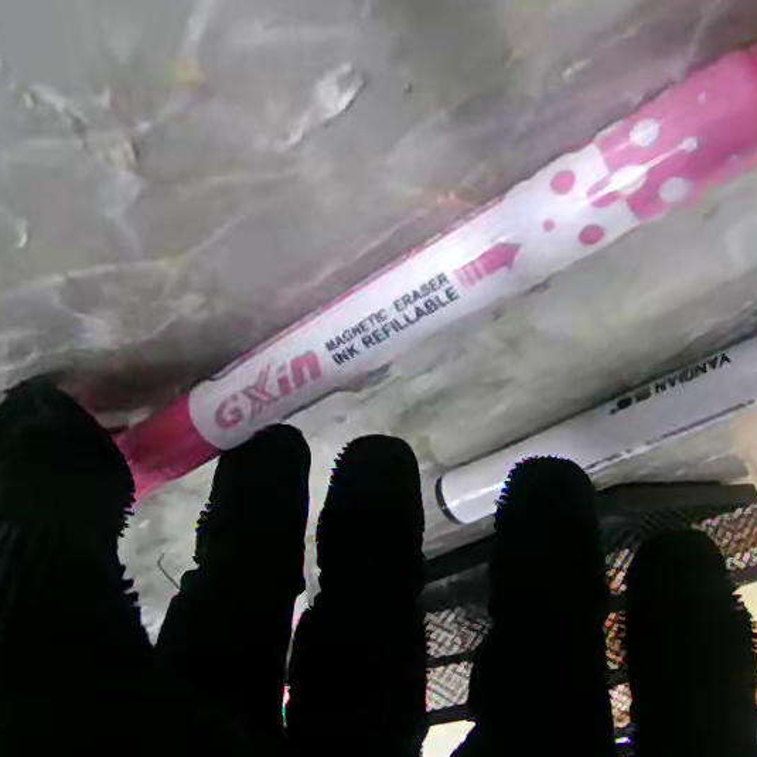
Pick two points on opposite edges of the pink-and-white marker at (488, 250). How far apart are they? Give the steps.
Real span: about 1.1 cm
Endpoints: (469, 216), (514, 295)
Span in the image = sqrt((514 - 469)^2 + (295 - 216)^2) = 91 px
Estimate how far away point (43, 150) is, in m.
0.073
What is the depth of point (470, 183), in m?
0.093
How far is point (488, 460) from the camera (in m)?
0.200
